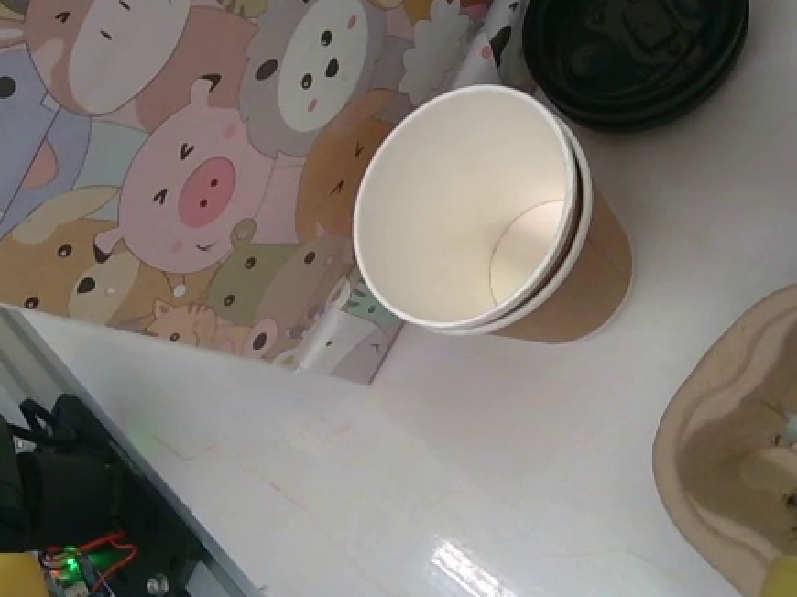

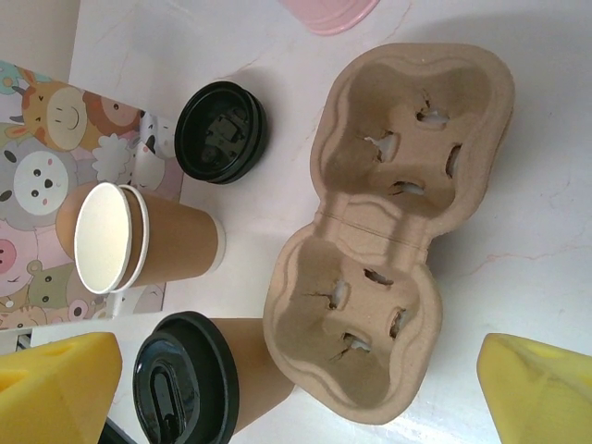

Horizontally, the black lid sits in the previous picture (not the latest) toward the right.
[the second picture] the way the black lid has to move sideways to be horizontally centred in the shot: right.
